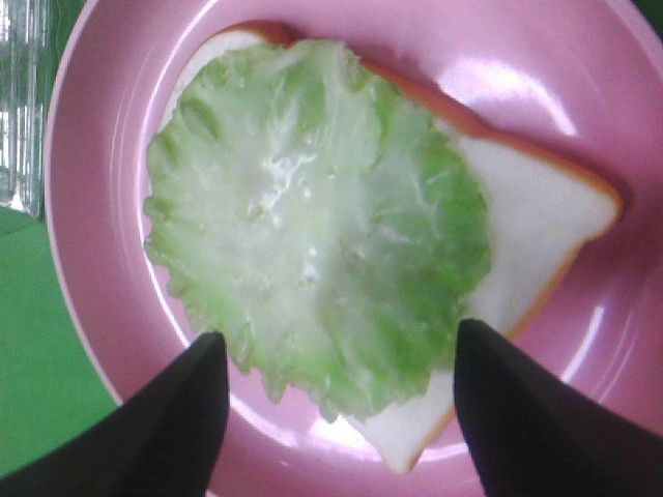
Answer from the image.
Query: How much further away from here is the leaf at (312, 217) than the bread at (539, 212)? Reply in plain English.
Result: The leaf at (312, 217) is more remote from the camera than the bread at (539, 212) by 0.023 m.
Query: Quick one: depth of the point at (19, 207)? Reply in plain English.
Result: The depth of the point at (19, 207) is 0.249 m.
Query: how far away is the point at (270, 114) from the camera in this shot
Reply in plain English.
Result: In camera coordinates, the point at (270, 114) has a depth of 0.154 m.
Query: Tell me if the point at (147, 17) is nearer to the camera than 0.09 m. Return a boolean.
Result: false
